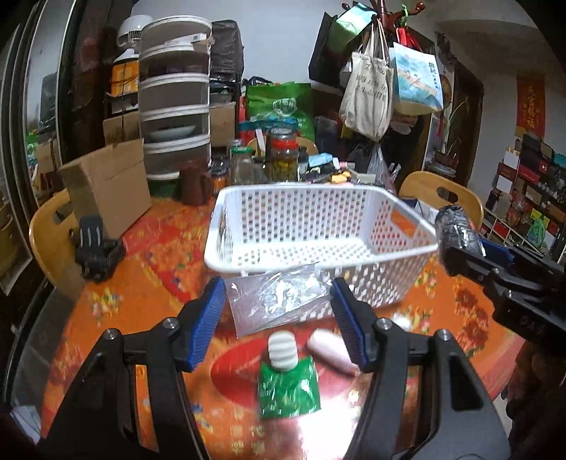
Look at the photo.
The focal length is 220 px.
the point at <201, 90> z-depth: 544 mm
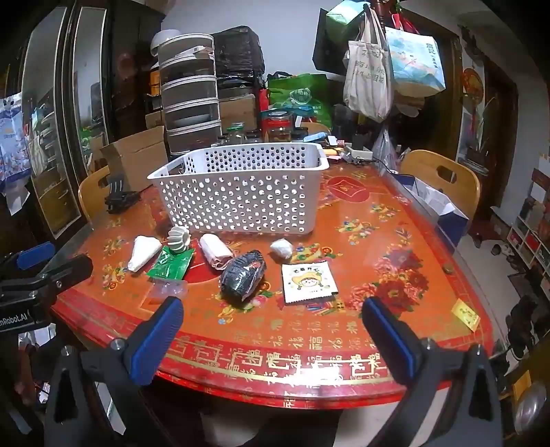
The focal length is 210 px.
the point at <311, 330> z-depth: 218 mm
